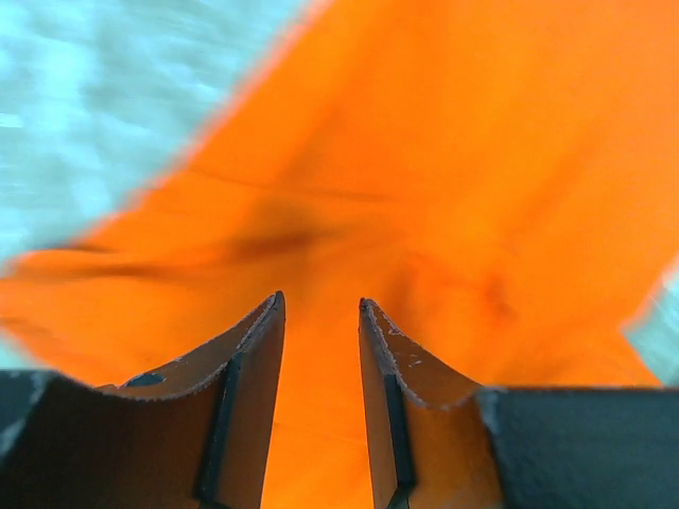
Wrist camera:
The off-center distance of the orange cloth seen at <460, 163> from the gripper centerline is 74 millimeters right.
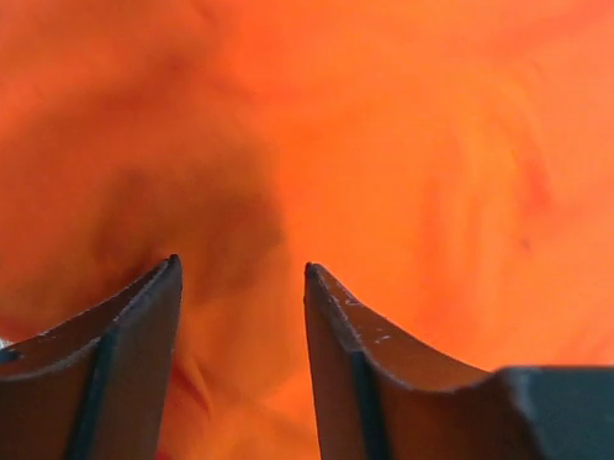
The off-center distance of the orange cloth seen at <408, 104> from the gripper centerline is 62 millimeters right.
